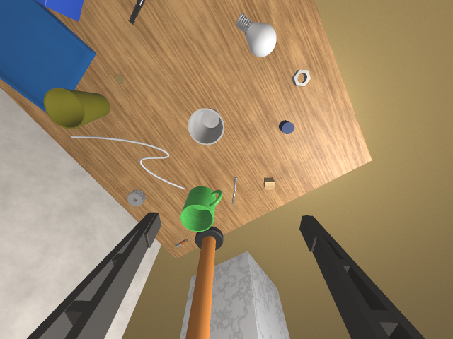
Sideways move to line up with the block at pixel column 269, row 183, please. A rough figure will do. Right by 10 cm
For the cap at pixel column 286, row 127, what's the left/right correction for the gripper? A rough figure will do. Right by 13 cm
Compute the depth of the nut at pixel column 306, row 78 in camera coordinates. A rough figure will do. 42 cm
how much to nudge the hand left or right for the cup at pixel column 206, row 126
A rough figure will do. Left by 6 cm
How far does the arm still need to advance before the fingertips are even with the cap at pixel column 286, row 127? A rough figure will do. 37 cm
